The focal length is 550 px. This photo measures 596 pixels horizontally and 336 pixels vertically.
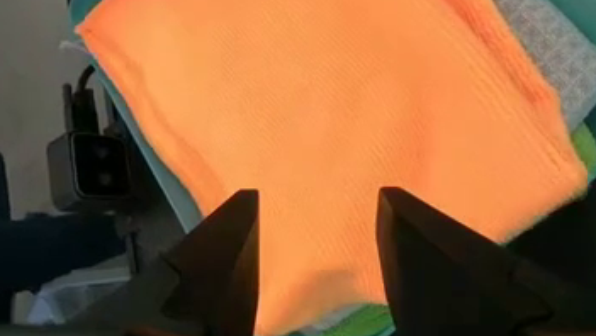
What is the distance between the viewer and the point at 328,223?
0.219 m

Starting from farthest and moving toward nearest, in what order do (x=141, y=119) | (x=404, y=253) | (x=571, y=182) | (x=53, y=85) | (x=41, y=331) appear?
(x=53, y=85)
(x=141, y=119)
(x=571, y=182)
(x=404, y=253)
(x=41, y=331)

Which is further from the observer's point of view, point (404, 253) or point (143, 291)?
point (404, 253)

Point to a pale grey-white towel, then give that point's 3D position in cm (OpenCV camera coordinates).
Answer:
[517, 12], at (8.1, -5.8, 20.5)

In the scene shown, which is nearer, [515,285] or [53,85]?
[515,285]

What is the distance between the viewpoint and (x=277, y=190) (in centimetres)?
23.3

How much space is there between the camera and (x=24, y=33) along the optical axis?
5.978ft

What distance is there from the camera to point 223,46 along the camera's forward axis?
0.254m

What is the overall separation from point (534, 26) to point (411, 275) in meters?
0.150

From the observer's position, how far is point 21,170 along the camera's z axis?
173.7 cm

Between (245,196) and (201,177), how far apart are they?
159 millimetres

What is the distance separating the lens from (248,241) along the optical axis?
83mm

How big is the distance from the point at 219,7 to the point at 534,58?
0.459 feet

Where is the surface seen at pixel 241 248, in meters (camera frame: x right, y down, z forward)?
(-0.008, 0.011, 0.079)

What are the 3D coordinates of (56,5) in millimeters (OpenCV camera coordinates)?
(-809, -541, 1750)

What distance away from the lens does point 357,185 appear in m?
0.215

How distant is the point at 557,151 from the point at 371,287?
8.1 cm

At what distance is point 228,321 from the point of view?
7.1 cm
